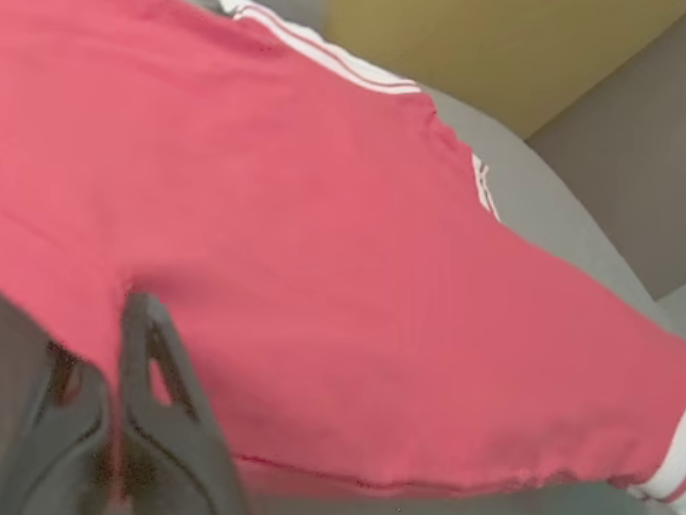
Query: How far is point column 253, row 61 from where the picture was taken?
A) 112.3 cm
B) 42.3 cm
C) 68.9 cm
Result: B
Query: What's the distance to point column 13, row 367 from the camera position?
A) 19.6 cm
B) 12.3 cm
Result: A
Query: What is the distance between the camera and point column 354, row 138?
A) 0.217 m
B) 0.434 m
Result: B
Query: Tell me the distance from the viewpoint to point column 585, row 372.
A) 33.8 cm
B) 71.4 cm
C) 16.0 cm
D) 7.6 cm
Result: A
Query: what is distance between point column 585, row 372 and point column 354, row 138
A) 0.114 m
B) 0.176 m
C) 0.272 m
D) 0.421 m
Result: B
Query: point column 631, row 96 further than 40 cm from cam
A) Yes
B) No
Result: A
